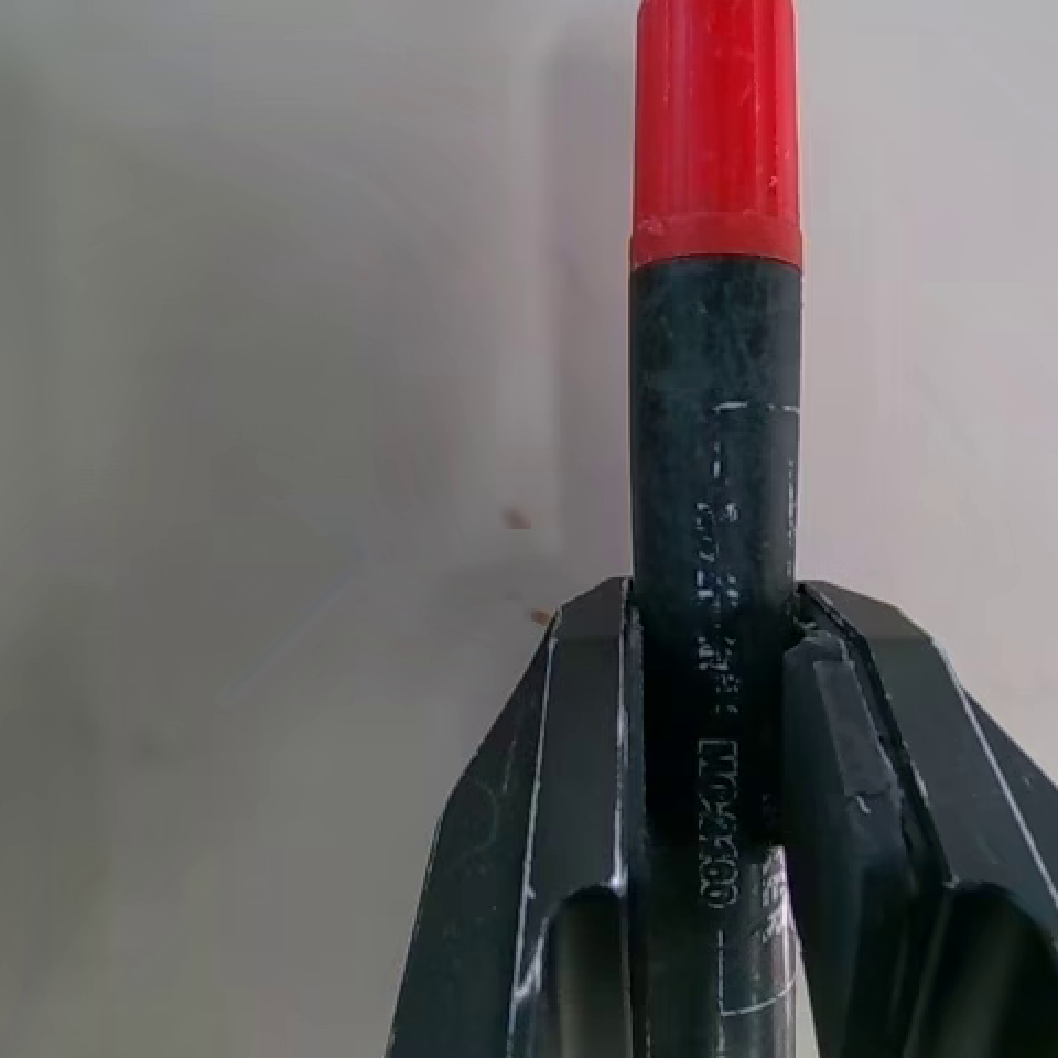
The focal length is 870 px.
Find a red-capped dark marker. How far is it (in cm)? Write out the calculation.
Position in the image: (717, 243)
Opposite edges: (633, 528), (794, 528)
Apparent span = 794 - 633 = 161 px
True span: about 1.6 cm
Depth = focal length * true span / apparent span = 870 * 1.6 / 161 = 8.6 cm
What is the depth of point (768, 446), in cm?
8.4
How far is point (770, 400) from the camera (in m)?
0.084
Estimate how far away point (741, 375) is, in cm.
8.2
